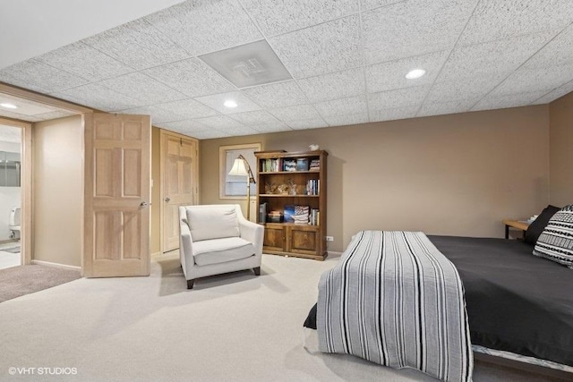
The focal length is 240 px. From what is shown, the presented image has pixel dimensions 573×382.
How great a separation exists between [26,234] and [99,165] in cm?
191

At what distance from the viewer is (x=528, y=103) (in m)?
3.11

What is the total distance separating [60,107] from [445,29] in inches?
161

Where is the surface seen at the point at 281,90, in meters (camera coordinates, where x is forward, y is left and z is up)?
(2.71, 0.06, 1.13)

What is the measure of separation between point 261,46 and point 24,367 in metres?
2.72

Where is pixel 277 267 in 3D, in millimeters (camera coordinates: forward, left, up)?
(3496, 137, -1119)

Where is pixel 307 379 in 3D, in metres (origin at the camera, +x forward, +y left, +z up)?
(1.44, -0.13, -1.13)

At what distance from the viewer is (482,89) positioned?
8.84ft

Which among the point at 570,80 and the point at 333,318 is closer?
the point at 333,318

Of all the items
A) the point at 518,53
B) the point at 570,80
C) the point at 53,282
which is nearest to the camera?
the point at 518,53

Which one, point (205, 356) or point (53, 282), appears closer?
point (205, 356)

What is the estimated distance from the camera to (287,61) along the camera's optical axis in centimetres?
209

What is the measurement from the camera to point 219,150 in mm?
5047

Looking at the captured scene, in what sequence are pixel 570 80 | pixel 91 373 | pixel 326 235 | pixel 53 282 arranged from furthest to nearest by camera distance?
1. pixel 326 235
2. pixel 53 282
3. pixel 570 80
4. pixel 91 373

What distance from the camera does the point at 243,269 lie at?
3.27 m

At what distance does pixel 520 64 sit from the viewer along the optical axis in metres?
2.15

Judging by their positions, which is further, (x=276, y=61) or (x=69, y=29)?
(x=276, y=61)

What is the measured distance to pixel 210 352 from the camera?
5.52 feet

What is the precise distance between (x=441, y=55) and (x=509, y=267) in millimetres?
1721

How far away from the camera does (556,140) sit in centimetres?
300

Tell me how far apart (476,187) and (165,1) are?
4131mm

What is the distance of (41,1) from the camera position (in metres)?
1.35

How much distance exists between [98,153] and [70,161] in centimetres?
74
